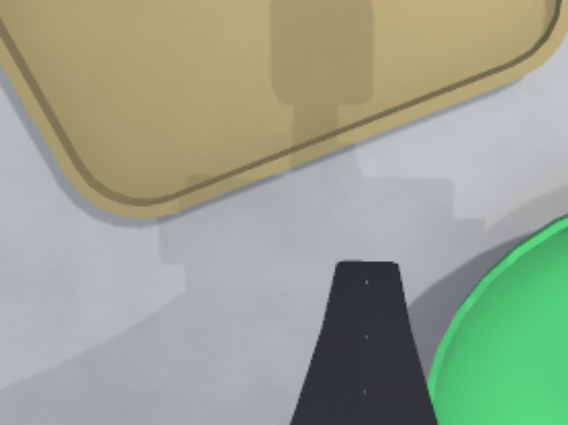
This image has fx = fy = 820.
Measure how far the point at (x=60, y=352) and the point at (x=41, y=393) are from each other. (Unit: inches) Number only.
0.9
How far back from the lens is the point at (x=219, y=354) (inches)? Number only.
14.0
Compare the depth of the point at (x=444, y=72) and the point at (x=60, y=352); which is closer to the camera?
point at (x=444, y=72)
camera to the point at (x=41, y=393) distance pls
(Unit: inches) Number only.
14.6
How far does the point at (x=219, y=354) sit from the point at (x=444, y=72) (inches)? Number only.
6.0
